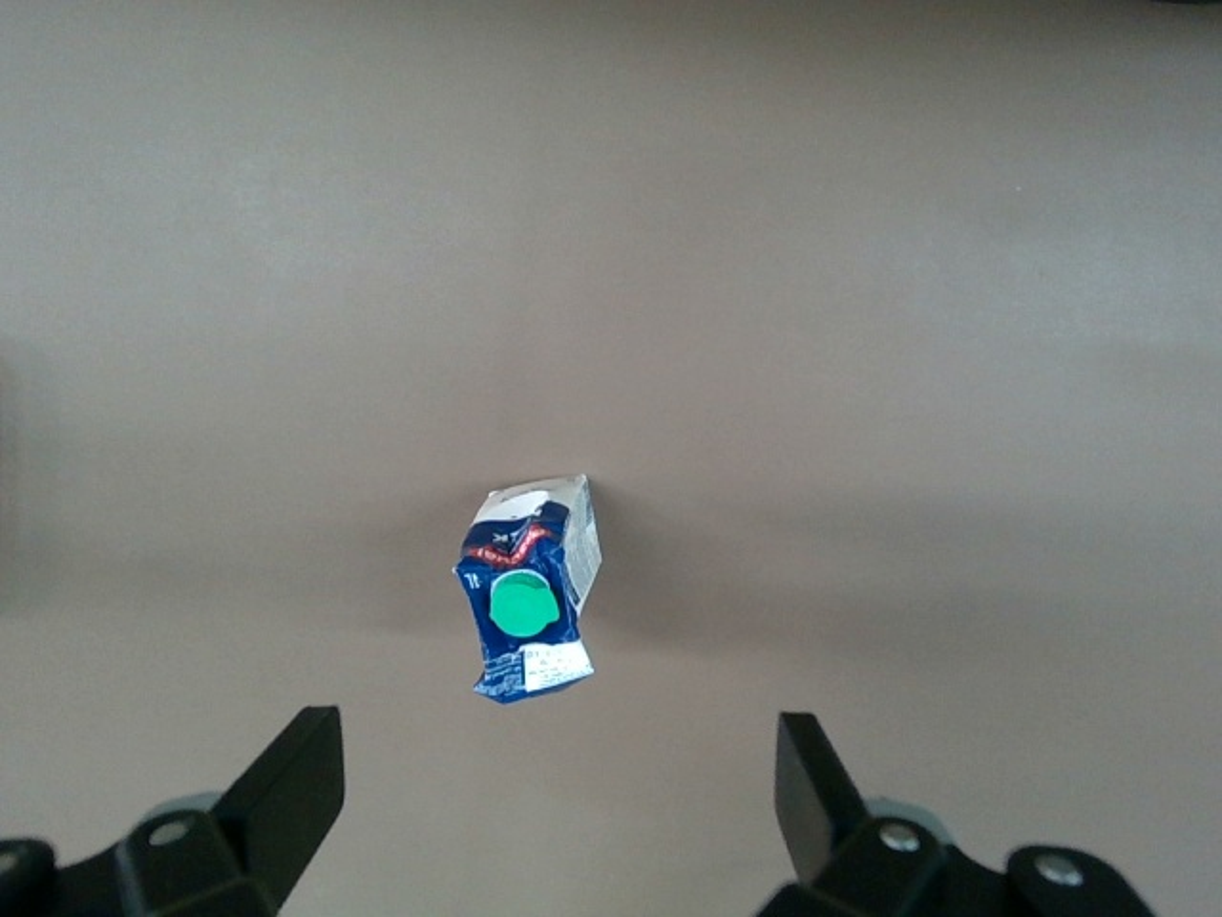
> Ignore everything else; how wide is the round green cap? Use a full sentence.
The round green cap is approximately 3.3 cm in width.
